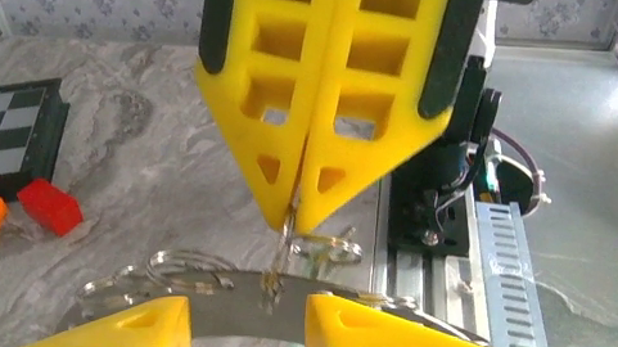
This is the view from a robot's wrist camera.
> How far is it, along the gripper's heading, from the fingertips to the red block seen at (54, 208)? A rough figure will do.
0.34 meters
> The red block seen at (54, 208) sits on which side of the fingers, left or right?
left
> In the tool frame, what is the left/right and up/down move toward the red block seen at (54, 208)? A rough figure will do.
left: 0.18 meters; down: 0.20 meters
